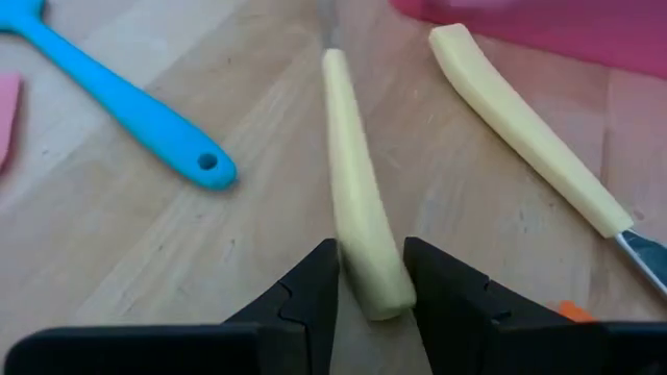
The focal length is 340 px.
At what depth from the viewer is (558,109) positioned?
146mm

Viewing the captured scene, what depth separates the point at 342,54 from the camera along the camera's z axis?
0.154m

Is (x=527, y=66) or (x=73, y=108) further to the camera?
(x=527, y=66)

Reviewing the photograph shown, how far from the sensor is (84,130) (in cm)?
12.8

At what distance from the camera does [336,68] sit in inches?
5.76

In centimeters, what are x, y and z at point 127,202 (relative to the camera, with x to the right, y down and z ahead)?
(-7.1, 0.4, 11.4)

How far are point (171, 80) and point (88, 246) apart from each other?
0.248ft

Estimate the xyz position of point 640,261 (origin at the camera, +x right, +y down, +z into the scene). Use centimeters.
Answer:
(10.1, 2.4, 11.0)

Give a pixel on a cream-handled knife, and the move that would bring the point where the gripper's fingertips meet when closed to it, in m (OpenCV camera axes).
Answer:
(354, 178), offset (-0.004, -0.023, 0.001)

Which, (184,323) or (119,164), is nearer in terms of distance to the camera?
(184,323)

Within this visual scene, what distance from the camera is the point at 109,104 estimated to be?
127 mm

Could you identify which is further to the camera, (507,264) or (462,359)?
(507,264)

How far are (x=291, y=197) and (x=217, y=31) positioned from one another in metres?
0.099

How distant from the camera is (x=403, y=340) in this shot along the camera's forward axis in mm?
98

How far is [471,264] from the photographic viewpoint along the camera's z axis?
4.29 inches

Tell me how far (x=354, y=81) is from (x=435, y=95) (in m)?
0.036

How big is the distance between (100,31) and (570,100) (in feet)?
0.716

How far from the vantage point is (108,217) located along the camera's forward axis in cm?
11.1
